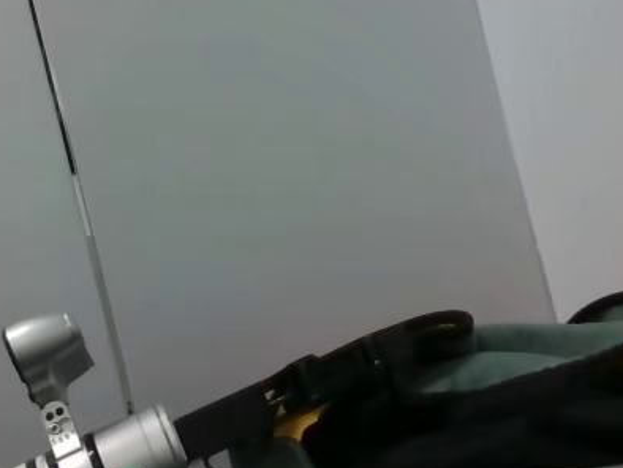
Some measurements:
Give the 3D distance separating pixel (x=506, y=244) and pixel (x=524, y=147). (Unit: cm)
9.3 cm

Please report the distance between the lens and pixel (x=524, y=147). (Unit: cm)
91.0 cm

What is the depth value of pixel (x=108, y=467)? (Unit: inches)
20.5 in

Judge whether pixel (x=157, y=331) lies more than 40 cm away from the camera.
Yes

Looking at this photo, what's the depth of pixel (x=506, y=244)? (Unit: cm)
92.5 cm

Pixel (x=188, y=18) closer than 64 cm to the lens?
No

